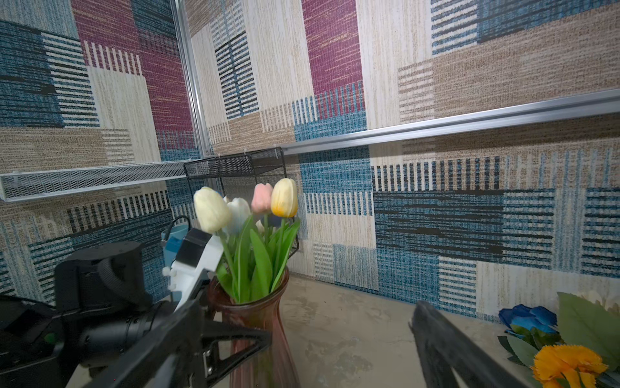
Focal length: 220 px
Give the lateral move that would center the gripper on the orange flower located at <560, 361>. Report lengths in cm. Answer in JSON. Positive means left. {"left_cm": -32.3}
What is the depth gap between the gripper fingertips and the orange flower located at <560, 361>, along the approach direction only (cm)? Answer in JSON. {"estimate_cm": 9.0}
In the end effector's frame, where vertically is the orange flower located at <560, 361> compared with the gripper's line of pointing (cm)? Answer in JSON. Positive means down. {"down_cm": 21.6}
